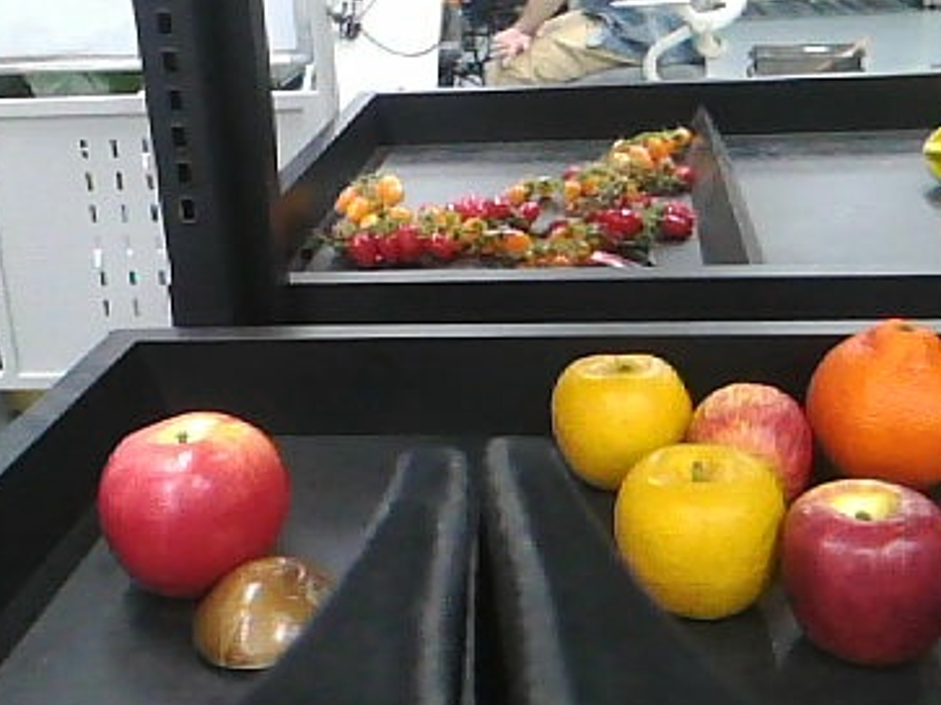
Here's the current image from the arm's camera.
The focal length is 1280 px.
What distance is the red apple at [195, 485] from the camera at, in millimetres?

Depth: 634 millimetres.

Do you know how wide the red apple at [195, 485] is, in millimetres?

I'd say 90 millimetres.

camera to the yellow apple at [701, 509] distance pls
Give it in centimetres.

Depth: 61.0 centimetres.

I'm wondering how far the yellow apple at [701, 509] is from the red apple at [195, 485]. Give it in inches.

I get 9.7 inches.

